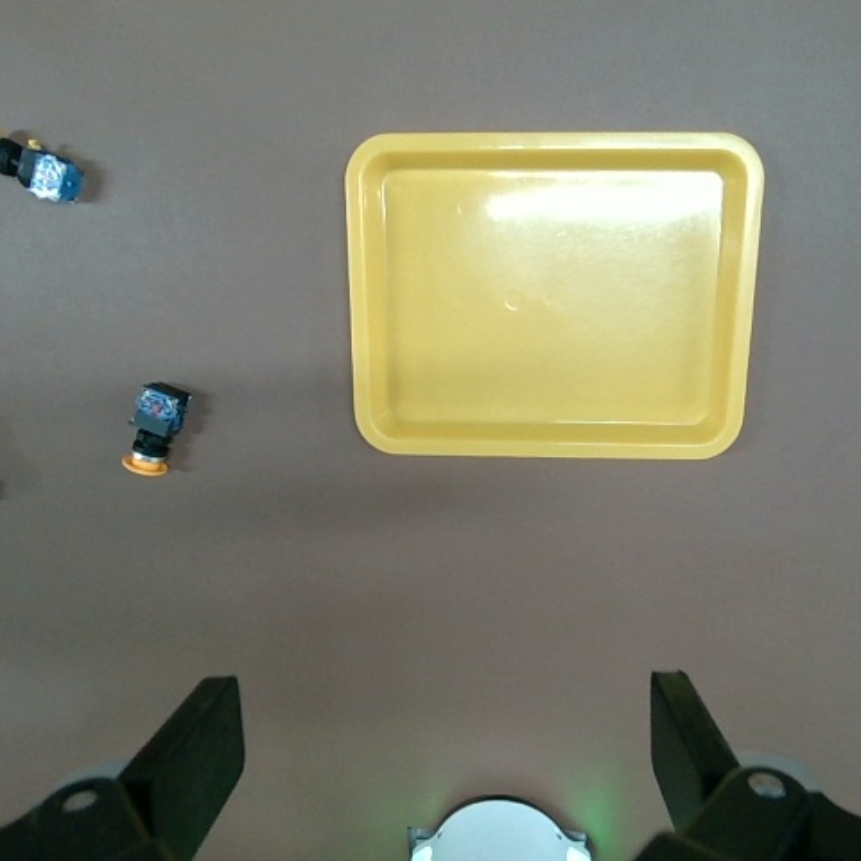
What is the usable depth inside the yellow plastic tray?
1.0 in

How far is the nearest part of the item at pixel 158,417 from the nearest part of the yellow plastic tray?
6.0 in

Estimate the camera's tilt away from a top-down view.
16 deg

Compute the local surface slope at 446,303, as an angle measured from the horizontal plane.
0 deg

